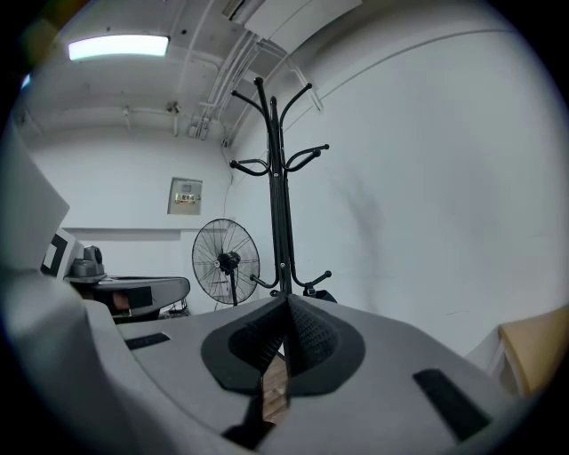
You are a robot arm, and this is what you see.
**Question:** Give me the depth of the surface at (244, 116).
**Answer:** Roughly 72.7 in.

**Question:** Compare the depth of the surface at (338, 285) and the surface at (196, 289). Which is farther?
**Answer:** The surface at (196, 289).

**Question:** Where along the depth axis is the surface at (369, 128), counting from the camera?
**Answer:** Roughly 22.3 in.

